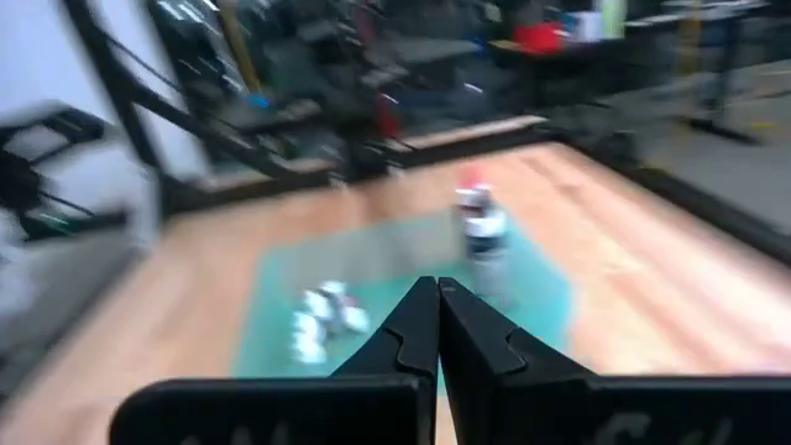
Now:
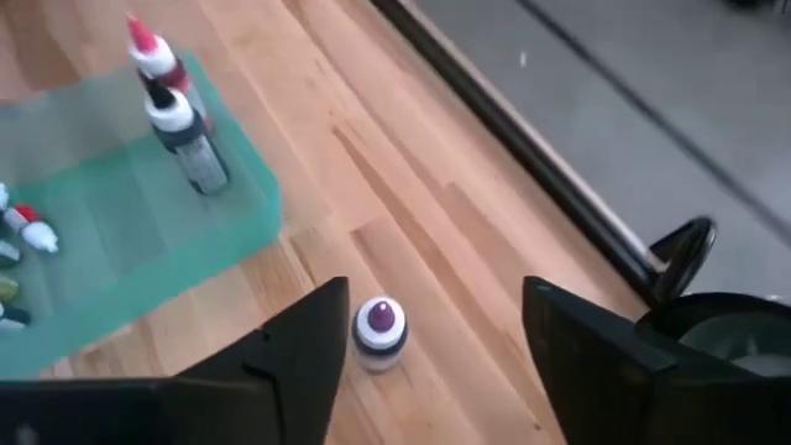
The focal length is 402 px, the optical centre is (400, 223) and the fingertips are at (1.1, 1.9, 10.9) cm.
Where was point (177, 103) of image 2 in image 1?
[491, 216]
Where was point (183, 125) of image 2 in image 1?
[493, 233]
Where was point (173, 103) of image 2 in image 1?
[488, 216]
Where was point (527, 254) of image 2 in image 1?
out of view
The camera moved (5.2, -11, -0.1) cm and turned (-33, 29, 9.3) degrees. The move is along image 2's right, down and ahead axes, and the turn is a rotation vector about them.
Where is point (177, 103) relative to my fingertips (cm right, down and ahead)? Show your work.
In image 1: (491, 216)
Lens distortion: small
Corrected for the turn = (491, 216) rotated by (33, -29, -9.3) degrees = (248, -56)
Disparity in y = -56 - 103 = -159 px
Pixels from centre = -56 - 223 = -279 px
Depth = (focal length × move down - pixels from centre × move ahead) / disparity = (402 × (-11) - (-279) × (-0.1)) / (-159) = (-4422 - 27.9) / (-159) = -4449.9 / (-159) = 28.0 cm
Right of the camera ≈ -15.7 cm
Down from the camera ≈ -8.5 cm
Offset = (right, down, depth) - fingertips = (-15.7, -8.5, 28.0) - (1.1, 1.9, 10.9) = (-16.8, -10.4, 17.1) cm
Between the fingers? no
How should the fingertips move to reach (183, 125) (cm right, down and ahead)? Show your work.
In image 1: (493, 233)
Lens distortion: small
Corrected for the turn = (493, 233) rotated by (33, -29, -9.3) degrees = (255, -31)
Disparity in y = -31 - 125 = -156 px
Pixels from centre = -31 - 223 = -254 px
Depth = (focal length × move down - pixels from centre × move ahead) / disparity = (402 × (-11) - (-254) × (-0.1)) / (-156) = (-4422 - 25.4) / (-156) = -4447.4 / (-156) = 28.5 cm
Right of the camera = (x - centre x) × depth / focal length = (183 - 400) × 28.5 / 402 = -15.4 cm
Down from the camera = (y - centre y) × depth / focal length = (125 - 223) × 28.5 / 402 = -6.9 cm
Offset = (right, down, depth) - fingertips = (-15.4, -6.9, 28.5) - (1.1, 1.9, 10.9) = (-16.5, -8.8, 17.6) cm
Between the fingers? no
